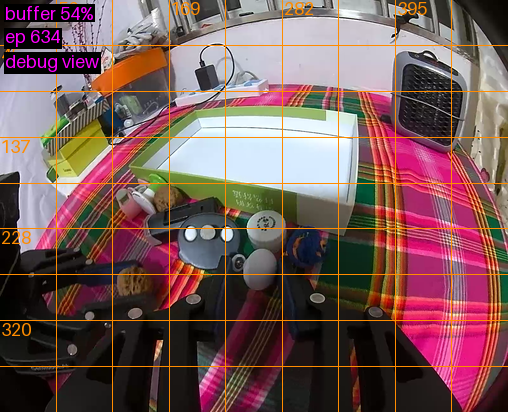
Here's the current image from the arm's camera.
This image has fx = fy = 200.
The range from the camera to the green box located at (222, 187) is 15.0 centimetres.
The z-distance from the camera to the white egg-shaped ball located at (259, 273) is 11.1 centimetres.
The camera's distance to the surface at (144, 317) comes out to 6.2 centimetres.
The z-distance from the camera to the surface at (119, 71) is 33.3 centimetres.
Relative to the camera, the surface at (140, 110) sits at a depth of 47.2 centimetres.
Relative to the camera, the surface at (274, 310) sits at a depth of 11.0 centimetres.
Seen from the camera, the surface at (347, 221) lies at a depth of 12.0 centimetres.
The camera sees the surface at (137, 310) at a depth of 6.5 centimetres.
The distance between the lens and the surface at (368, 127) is 23.1 centimetres.
